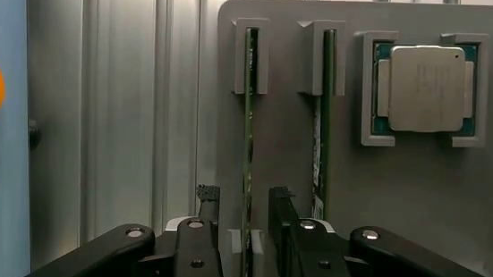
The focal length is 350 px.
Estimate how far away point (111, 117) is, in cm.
19.3
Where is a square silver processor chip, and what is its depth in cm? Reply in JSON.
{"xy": [426, 73], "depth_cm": 17.4}
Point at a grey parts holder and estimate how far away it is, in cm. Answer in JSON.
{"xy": [426, 188], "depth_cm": 19.0}
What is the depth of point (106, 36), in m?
0.19
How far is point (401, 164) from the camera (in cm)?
18.9
